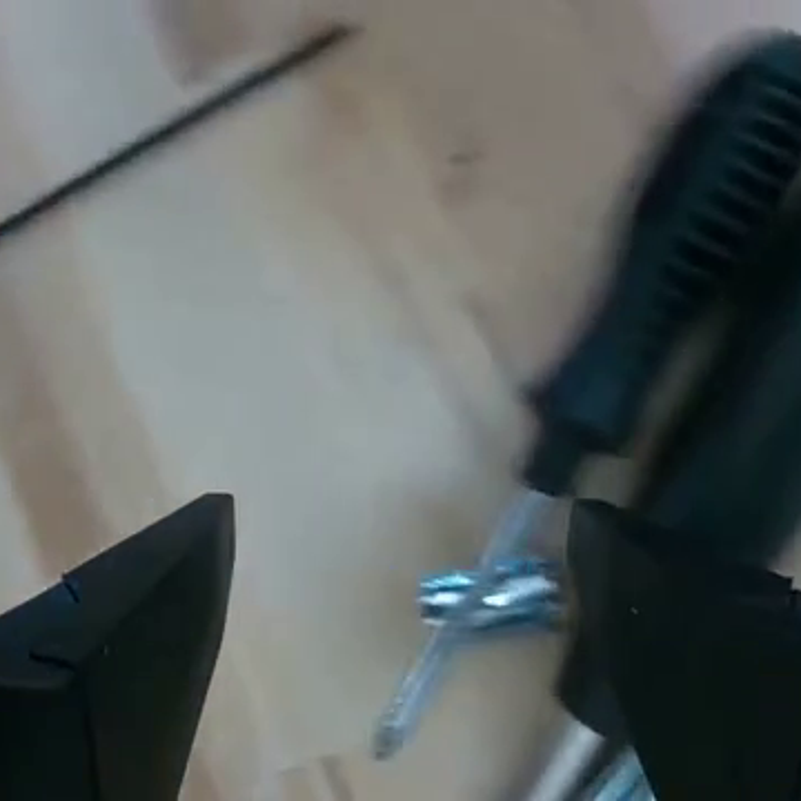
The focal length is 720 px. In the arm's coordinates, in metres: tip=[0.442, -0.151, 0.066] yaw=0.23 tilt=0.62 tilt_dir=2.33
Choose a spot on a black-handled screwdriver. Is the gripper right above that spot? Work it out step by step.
Black-handled screwdriver: pixel (739, 141)
Where the gripper would land: (467, 533)
Offset right in the image: about 0.056 m
Offset up in the image: about 0.067 m
Image right, in the arm's axes = (cos(yaw), sin(yaw)) = (cos(0.23), sin(0.23)) = (0.974, 0.228)
Image up, in the arm's axes = (-sin(yaw), cos(yaw)) = (-0.228, 0.974)
Move = offset right * image right + offset up * image up = 0.056 * (0.974, 0.228) + 0.067 * (-0.228, 0.974) = (0.039, 0.078) m
Target = tip + move = (0.442, -0.151) + (0.039, 0.078) = (0.481, -0.073) m
Length of the move = sqrt(0.039^2 + 0.078^2) = 0.087 m
Lined up (within 0.02 m)? 0.087 >= 0.02, so no
